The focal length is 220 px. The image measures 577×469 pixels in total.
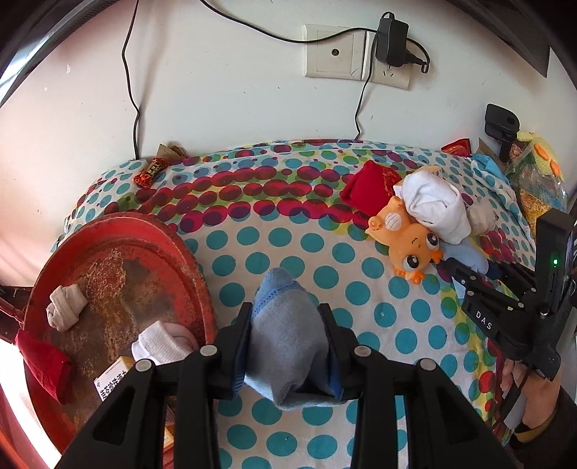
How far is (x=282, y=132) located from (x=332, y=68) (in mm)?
134

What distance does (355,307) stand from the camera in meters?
0.191

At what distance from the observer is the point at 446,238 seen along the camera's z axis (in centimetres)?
17.6

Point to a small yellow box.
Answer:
[112,379]

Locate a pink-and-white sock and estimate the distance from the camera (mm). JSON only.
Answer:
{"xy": [162, 343], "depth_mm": 129}

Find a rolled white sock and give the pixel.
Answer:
(65, 307)

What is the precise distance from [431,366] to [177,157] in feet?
1.322

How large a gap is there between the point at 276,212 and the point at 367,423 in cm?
23.1

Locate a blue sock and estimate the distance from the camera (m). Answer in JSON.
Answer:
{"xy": [285, 336], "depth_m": 0.088}

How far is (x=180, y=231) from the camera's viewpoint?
0.243 metres

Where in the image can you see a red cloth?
[43,364]

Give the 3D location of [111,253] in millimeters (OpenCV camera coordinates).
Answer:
(-226, 5, 225)

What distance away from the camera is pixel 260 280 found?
20.8cm

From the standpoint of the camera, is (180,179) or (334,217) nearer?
(334,217)

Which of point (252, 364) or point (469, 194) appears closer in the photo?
point (252, 364)

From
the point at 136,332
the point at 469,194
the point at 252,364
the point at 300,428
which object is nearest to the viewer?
the point at 252,364

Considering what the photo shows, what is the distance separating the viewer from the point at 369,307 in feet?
0.623

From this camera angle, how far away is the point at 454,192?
0.507 ft

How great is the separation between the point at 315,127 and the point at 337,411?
372 mm

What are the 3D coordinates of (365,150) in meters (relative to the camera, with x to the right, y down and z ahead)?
(0.134, -0.163, 0.323)

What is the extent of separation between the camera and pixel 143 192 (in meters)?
0.278

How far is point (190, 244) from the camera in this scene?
23.1 cm
